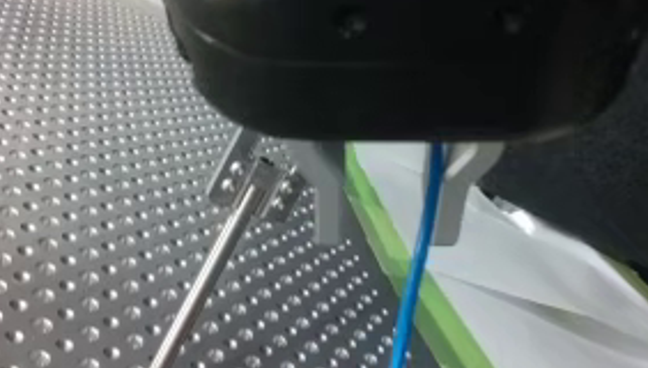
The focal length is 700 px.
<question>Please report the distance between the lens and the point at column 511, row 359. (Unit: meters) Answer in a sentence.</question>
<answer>It's 0.483 m away.</answer>
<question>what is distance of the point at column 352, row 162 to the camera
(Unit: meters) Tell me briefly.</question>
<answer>Estimated at 0.687 m.</answer>
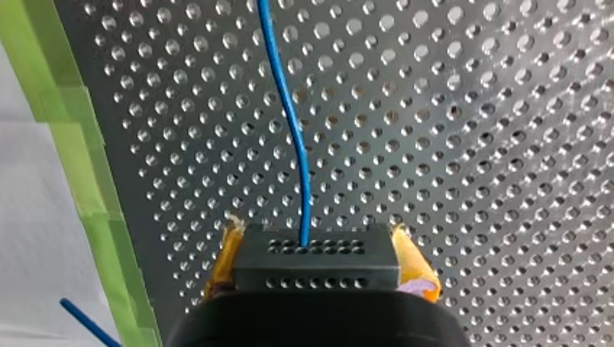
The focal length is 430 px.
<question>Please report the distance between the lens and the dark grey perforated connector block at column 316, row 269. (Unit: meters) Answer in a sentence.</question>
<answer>It's 0.101 m away.</answer>
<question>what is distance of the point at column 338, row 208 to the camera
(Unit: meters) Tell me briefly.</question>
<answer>Estimated at 0.330 m.</answer>
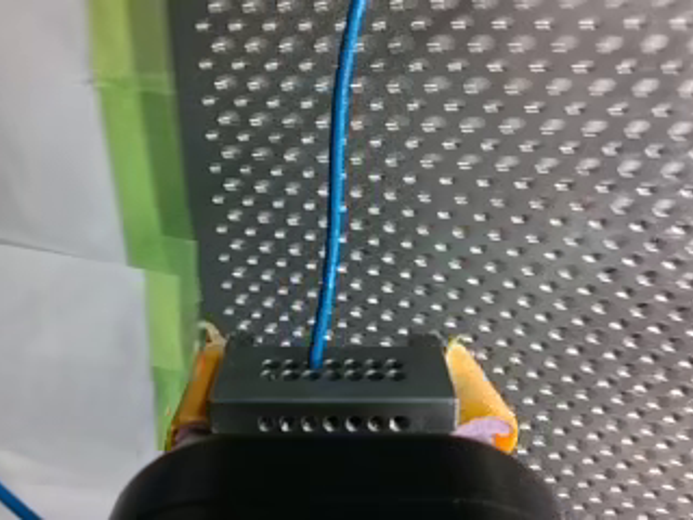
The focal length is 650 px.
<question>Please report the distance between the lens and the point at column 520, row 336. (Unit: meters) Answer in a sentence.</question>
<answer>It's 0.394 m away.</answer>
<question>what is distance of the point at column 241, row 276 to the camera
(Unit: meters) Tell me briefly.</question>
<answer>Estimated at 0.426 m.</answer>
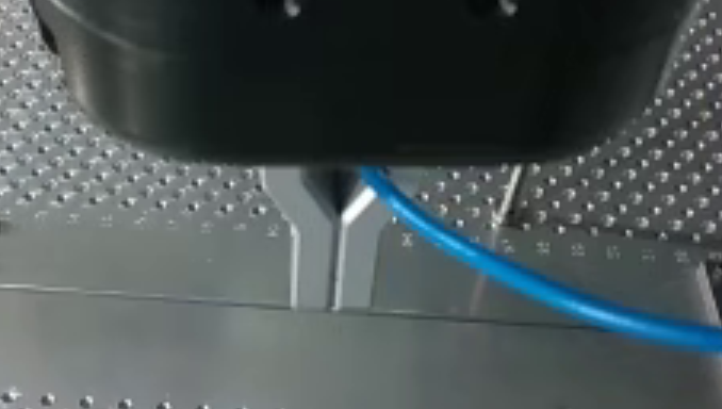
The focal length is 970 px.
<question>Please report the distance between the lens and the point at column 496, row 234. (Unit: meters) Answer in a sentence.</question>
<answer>It's 0.589 m away.</answer>
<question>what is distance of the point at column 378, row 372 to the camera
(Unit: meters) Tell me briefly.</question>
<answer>Estimated at 0.515 m.</answer>
